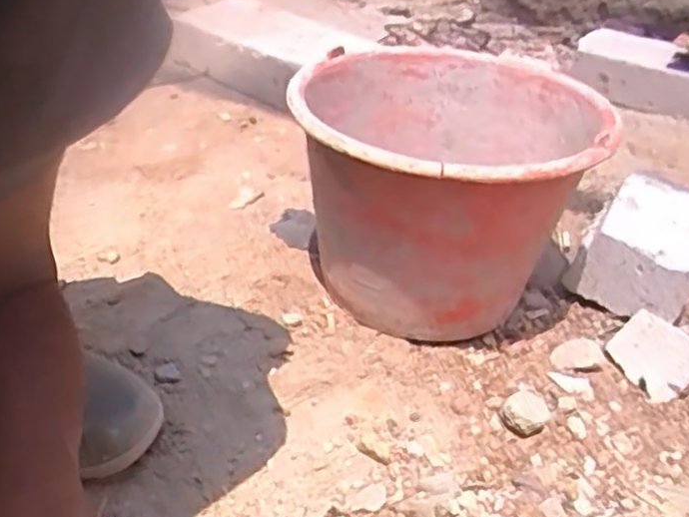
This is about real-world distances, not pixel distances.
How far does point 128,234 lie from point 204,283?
11.9cm

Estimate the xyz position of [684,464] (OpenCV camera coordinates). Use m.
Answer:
(0.270, 0.165, 0.579)

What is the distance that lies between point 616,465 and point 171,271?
44.0 centimetres

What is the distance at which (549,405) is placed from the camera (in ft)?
2.03

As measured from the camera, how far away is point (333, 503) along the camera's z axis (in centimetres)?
51.7

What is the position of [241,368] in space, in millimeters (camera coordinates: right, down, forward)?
(-89, 95, 601)

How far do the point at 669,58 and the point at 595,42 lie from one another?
0.392ft

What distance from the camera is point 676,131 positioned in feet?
3.82

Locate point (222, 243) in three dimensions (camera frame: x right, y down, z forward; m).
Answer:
(-0.131, -0.016, 0.756)

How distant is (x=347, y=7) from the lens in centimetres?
153.1

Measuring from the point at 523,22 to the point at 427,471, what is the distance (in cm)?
116.6

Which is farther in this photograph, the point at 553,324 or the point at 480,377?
the point at 553,324

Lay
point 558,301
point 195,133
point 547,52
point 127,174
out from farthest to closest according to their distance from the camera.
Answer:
1. point 547,52
2. point 195,133
3. point 127,174
4. point 558,301

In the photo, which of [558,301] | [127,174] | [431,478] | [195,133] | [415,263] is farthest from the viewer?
[195,133]

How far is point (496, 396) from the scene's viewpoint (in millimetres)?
621

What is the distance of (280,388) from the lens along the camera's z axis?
59.1 centimetres

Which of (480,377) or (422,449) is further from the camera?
(480,377)

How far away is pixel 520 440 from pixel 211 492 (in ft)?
0.83

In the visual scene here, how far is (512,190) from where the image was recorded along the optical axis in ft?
1.72

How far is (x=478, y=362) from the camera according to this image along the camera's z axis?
0.65 m

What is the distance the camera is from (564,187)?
585 millimetres

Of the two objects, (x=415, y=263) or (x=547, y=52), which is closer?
(x=415, y=263)

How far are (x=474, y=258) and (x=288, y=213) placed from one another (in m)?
0.29
